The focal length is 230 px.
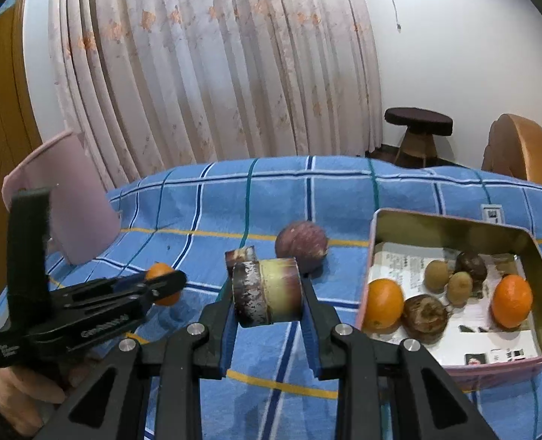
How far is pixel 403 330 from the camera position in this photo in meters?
0.146

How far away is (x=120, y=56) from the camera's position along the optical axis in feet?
1.992

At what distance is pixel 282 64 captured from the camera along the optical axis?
1133 millimetres

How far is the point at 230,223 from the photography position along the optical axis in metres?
0.292

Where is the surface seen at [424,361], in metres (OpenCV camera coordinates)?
(0.050, 0.045, 0.051)

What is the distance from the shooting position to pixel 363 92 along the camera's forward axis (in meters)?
1.717

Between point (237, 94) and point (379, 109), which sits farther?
point (379, 109)

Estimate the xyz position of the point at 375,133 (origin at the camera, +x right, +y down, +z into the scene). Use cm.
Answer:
(105.8, -88.4, 205.1)

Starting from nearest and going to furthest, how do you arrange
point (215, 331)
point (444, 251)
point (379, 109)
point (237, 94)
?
point (215, 331)
point (444, 251)
point (237, 94)
point (379, 109)

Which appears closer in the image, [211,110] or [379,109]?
[211,110]

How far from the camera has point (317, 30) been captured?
1194 mm

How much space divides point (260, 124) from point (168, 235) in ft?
3.576

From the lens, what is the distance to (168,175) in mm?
357

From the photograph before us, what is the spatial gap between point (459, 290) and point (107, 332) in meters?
0.256

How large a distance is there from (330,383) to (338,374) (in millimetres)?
95

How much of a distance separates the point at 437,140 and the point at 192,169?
7.832ft

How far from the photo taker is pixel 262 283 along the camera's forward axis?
0.102 metres

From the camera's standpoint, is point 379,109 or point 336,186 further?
point 379,109

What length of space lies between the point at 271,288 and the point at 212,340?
0.124 ft

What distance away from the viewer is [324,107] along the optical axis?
147.8cm

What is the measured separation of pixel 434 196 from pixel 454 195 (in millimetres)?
29

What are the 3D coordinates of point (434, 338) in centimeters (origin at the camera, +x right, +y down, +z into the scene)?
(12.4, 8.8, 12.4)

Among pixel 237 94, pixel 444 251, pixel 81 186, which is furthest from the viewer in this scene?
pixel 237 94
